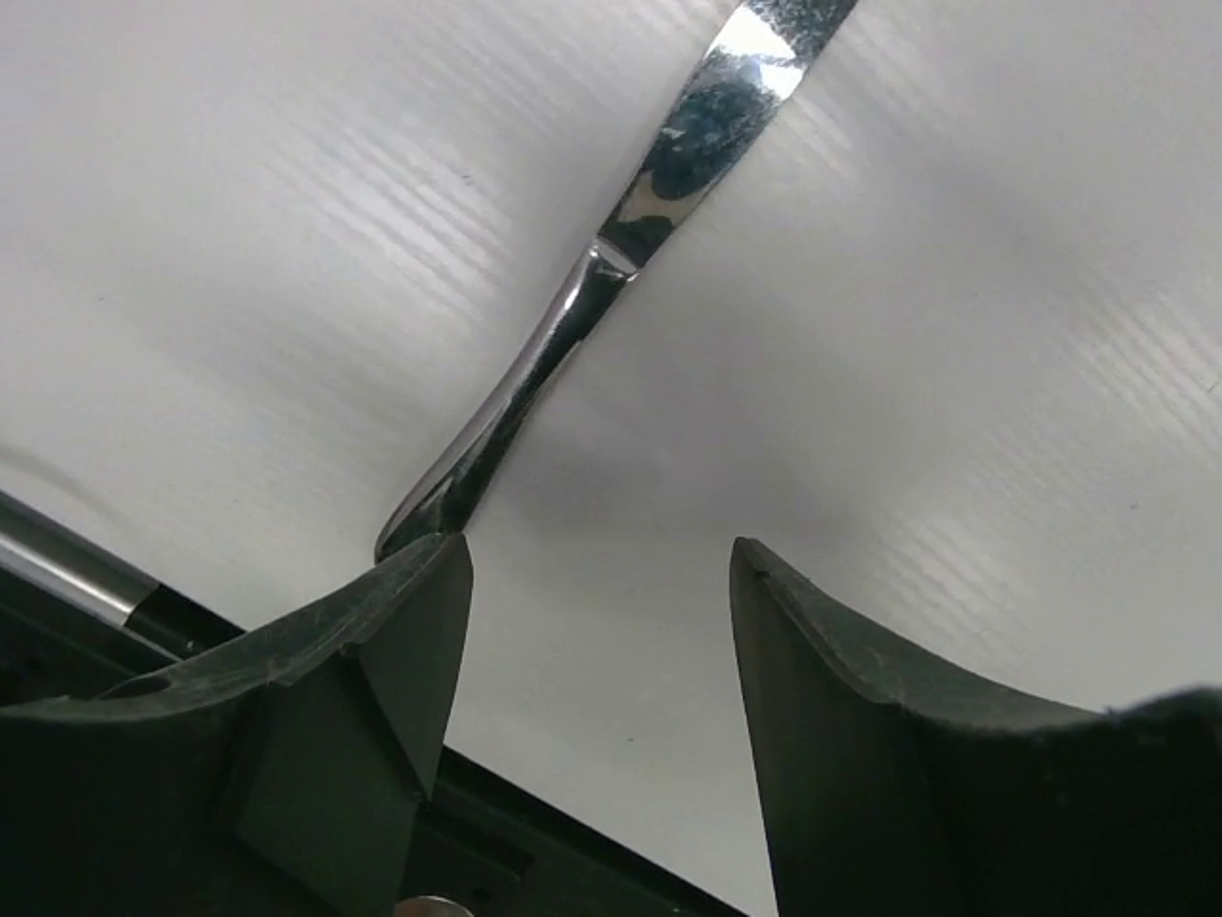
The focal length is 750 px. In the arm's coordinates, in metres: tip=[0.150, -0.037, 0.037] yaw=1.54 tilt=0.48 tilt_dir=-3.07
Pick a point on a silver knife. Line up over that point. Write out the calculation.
Silver knife: at (770, 39)
Where the gripper would land: (607, 488)
Error right in the image ≈ 0.030 m
Error up in the image ≈ 0.092 m
Image right, in the arm's axes = (cos(yaw), sin(yaw)) = (cos(1.54), sin(1.54)) = (0.031, 1.000)
Image up, in the arm's axes = (-sin(yaw), cos(yaw)) = (-1.000, 0.031)
Move = error right × image right + error up × image up = 0.030 × (0.031, 1.000) + 0.092 × (-1.000, 0.031) = (-0.091, 0.033) m
Target = tip + move = (0.150, -0.037) + (-0.091, 0.033) = (0.059, -0.004) m
Length of the move = √((-0.091)² + 0.033²) = 0.097 m
Already lined up (within 0.02 m)? 0.097 ≥ 0.02, so no
